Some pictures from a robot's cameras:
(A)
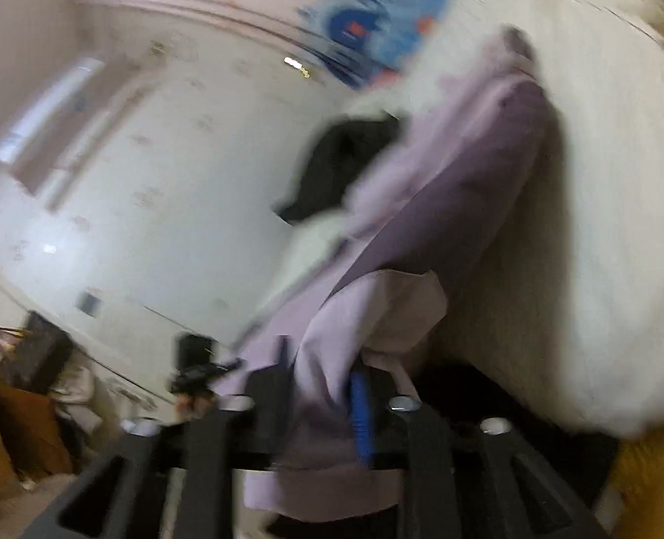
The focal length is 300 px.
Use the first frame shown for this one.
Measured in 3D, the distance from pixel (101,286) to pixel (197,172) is 718 millimetres.
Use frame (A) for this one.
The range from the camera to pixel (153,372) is 1044 millimetres.
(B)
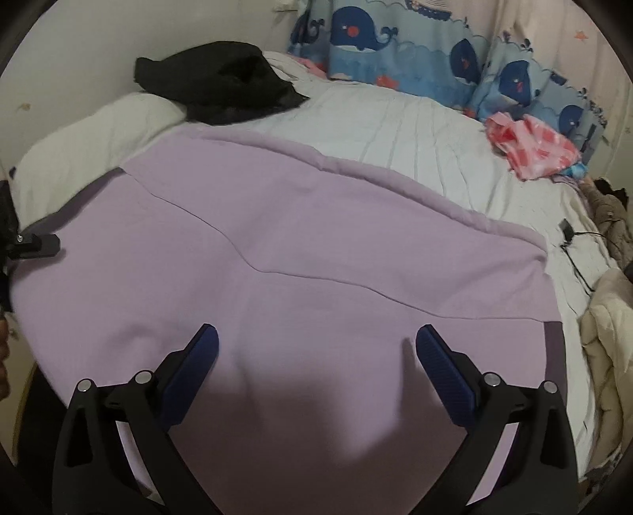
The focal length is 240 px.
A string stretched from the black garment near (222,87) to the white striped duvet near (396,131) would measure 480 millimetres.
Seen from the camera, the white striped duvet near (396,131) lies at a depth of 574 millimetres.
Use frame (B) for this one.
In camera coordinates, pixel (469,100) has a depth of 782 millimetres.
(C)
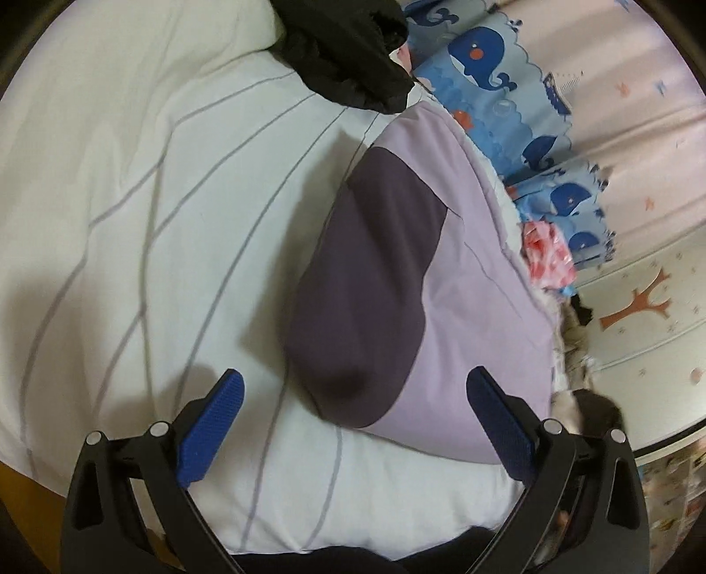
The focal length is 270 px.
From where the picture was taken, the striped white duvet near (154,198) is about 130 millimetres away.
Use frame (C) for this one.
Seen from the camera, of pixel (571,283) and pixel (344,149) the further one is pixel (571,283).
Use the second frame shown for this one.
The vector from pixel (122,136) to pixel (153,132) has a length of 95 millimetres.
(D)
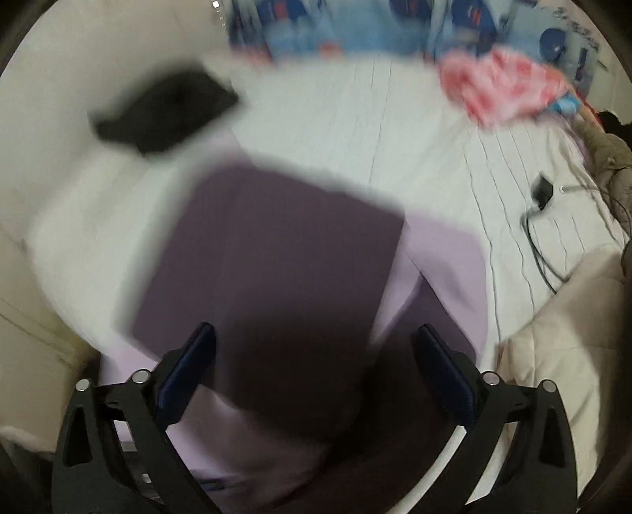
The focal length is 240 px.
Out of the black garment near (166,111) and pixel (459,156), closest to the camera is pixel (459,156).
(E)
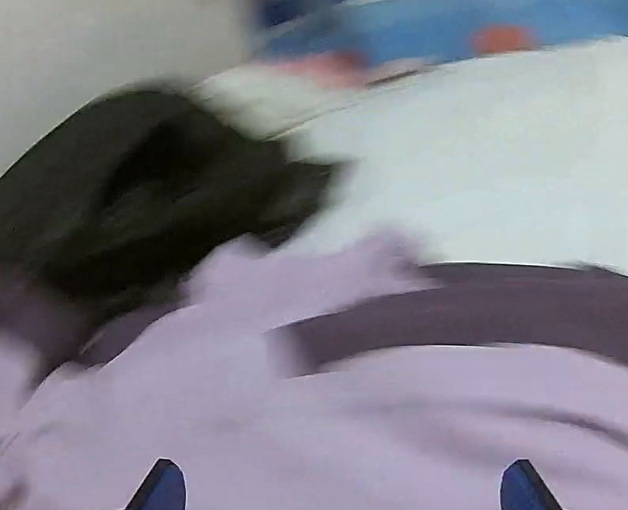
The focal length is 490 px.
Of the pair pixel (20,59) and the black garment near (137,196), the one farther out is pixel (20,59).
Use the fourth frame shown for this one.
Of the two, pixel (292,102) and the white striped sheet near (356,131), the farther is pixel (292,102).
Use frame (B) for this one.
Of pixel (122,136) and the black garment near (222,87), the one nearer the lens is pixel (122,136).
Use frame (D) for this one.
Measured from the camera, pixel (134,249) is 395 millimetres away.
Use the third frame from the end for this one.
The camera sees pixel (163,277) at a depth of 125 millimetres.
